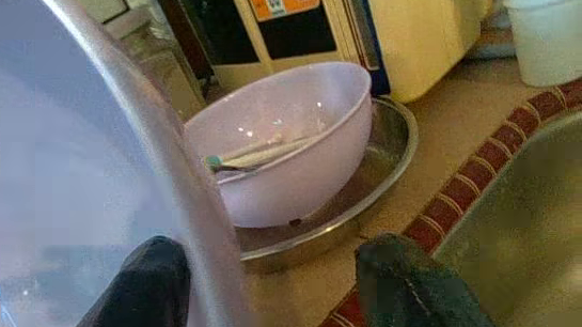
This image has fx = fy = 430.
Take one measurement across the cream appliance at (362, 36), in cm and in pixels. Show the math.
Physical size ~ 23.2 cm
Opposite edges: (199, 36), (477, 36)
Apparent size = 477 - 199 = 278 px
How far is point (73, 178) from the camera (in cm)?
11.5
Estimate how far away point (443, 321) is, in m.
0.07
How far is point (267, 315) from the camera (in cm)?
22.6
